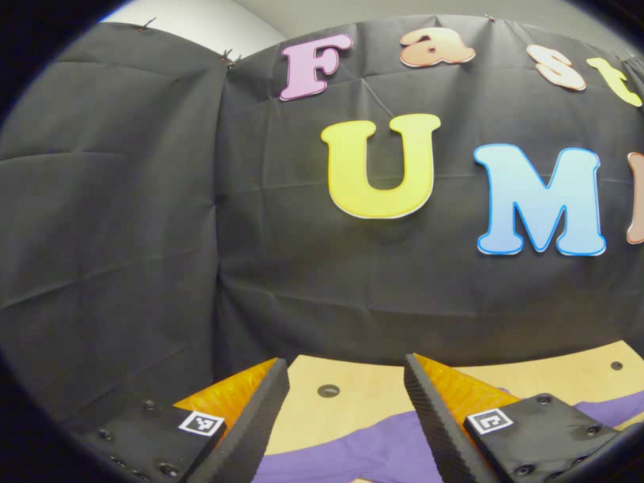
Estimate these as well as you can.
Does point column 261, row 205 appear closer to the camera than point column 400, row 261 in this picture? No.
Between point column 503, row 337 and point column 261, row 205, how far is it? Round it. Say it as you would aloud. Thirty-eight inches.
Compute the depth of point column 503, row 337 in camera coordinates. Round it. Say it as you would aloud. Twenty-one inches.
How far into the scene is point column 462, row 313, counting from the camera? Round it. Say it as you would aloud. Twenty-four inches.
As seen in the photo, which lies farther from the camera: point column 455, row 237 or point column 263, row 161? Point column 263, row 161.
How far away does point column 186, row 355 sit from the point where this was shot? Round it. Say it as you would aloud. Thirty-three inches.
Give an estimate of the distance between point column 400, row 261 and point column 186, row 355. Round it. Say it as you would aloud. Thirty-seven inches.
